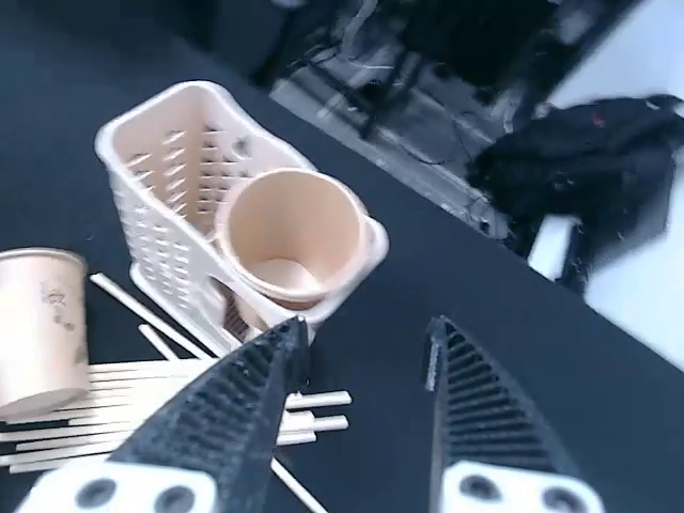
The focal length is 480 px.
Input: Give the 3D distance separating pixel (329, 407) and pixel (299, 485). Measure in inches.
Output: Around 2.2 in
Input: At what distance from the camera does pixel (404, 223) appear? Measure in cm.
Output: Around 45.4 cm
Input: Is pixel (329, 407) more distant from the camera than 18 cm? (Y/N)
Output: Y
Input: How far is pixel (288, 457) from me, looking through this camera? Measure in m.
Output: Around 0.344 m
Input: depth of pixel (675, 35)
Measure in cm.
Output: Around 106.2 cm
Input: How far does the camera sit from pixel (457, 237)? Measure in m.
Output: Around 0.462 m
